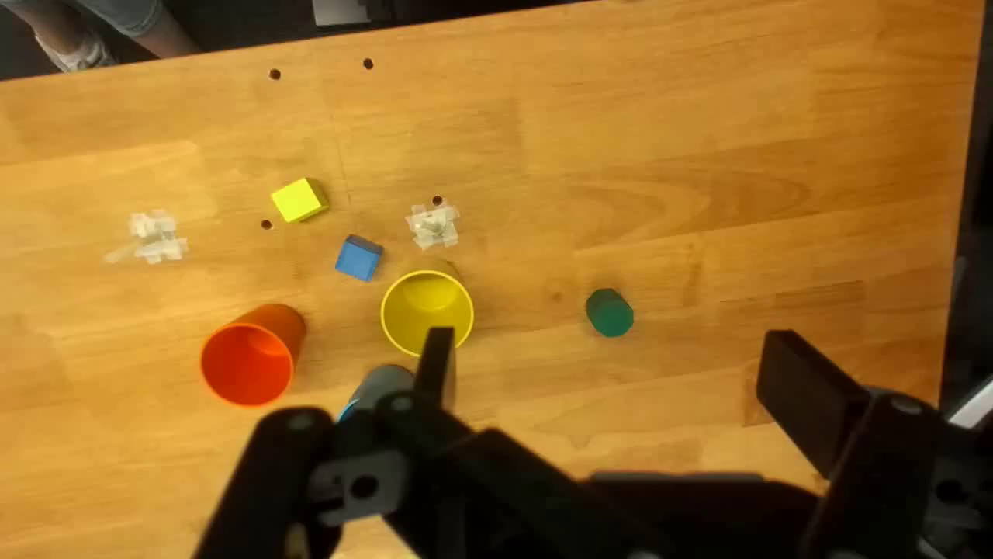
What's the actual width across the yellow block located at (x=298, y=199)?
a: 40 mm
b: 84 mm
a
